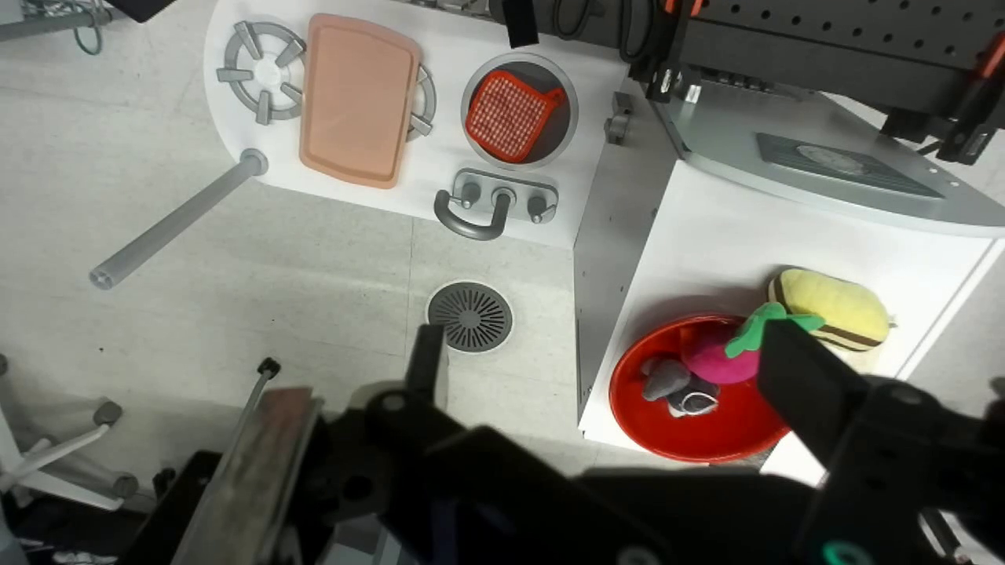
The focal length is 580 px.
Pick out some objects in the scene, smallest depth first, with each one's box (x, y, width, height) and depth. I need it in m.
yellow plush toy: [768, 268, 122, 84]; 0.434 m
pink plush vegetable: [682, 326, 78, 59]; 0.447 m
red bowl: [609, 315, 180, 148]; 0.521 m
pink cutting board: [300, 14, 121, 175]; 0.788 m
red plastic basket: [466, 71, 99, 92]; 0.832 m
round floor drain: [428, 282, 85, 71]; 1.603 m

